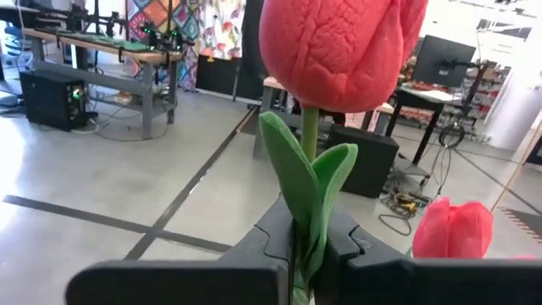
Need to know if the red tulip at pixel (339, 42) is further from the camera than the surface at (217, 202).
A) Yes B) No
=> B)
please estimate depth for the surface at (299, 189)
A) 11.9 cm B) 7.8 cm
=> B)
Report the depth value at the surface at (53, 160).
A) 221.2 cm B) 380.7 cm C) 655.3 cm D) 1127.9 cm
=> A)
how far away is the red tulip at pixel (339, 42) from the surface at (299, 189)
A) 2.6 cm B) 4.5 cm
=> B)
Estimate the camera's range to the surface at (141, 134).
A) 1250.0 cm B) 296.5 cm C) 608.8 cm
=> B)
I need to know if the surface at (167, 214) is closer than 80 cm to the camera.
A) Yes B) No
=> B)
